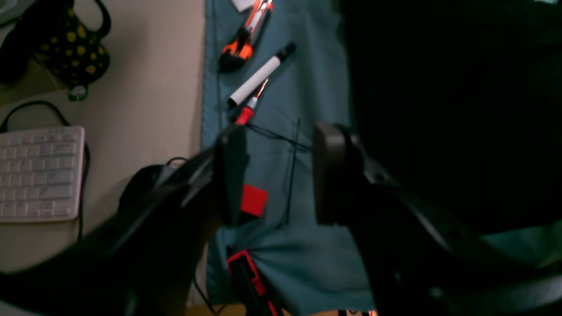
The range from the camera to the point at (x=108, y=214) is 30.4 centimeters.
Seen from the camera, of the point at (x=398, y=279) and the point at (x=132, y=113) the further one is the point at (x=132, y=113).
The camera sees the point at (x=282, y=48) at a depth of 37.7 centimeters.
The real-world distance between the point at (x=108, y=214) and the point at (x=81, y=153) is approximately 9.8 centimeters.
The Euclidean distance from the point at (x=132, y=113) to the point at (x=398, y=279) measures 39.1 centimeters.
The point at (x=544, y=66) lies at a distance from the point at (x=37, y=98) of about 78.5 centimeters.
